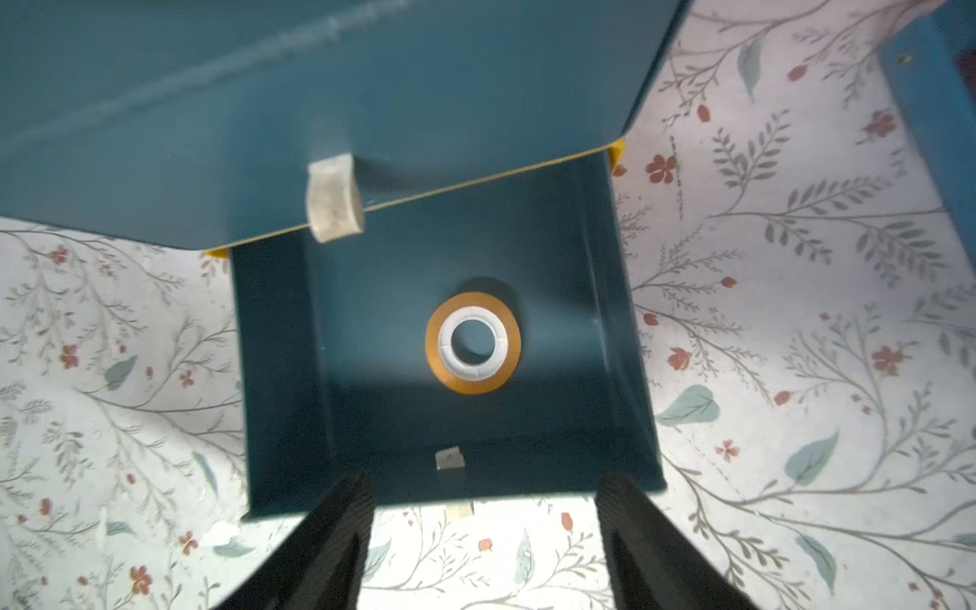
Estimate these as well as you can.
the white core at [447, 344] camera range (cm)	20.7
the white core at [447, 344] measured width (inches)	1.7
